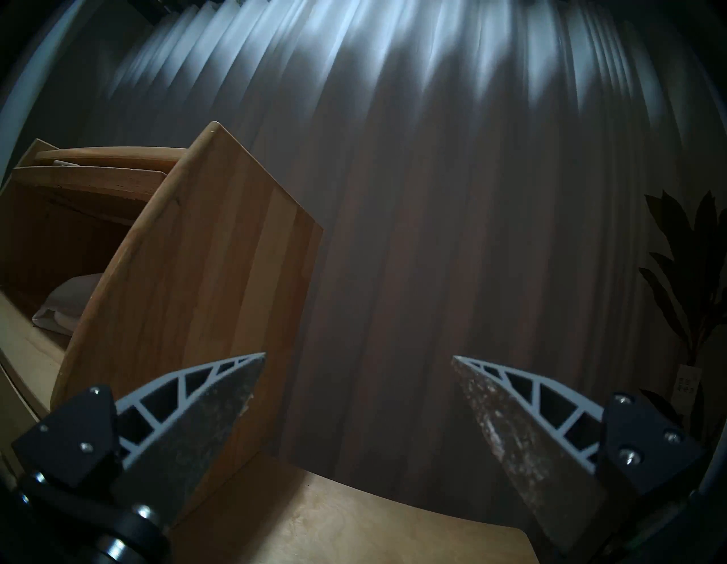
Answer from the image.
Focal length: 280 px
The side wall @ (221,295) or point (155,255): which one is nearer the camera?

Point (155,255)

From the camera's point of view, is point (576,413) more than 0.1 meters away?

No

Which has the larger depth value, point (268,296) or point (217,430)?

Point (268,296)

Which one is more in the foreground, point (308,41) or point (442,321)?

Point (442,321)

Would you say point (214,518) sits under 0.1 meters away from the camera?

No

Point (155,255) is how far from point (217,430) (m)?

0.150 meters

